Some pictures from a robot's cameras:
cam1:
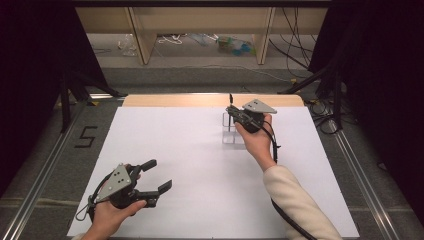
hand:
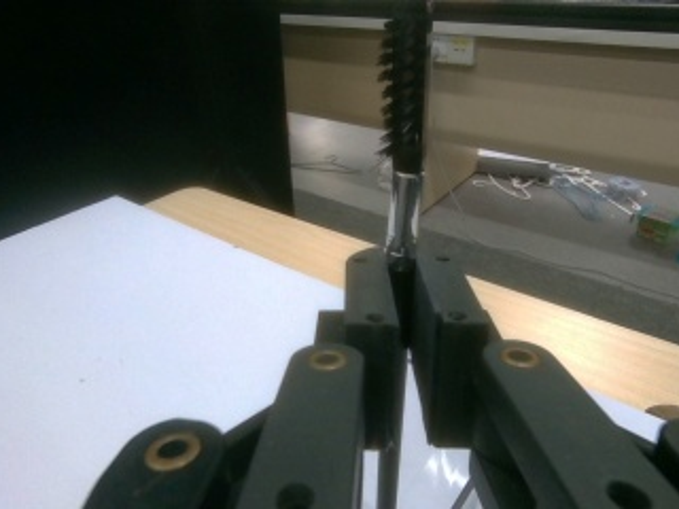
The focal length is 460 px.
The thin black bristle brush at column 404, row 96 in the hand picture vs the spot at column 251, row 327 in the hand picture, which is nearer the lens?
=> The thin black bristle brush at column 404, row 96 in the hand picture
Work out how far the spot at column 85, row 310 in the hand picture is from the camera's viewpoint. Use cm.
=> 34.4 cm
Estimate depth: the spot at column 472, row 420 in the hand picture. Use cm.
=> 7.9 cm
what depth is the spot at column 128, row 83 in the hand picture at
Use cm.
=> 115.1 cm
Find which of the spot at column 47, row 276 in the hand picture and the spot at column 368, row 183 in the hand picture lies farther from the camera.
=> The spot at column 368, row 183 in the hand picture
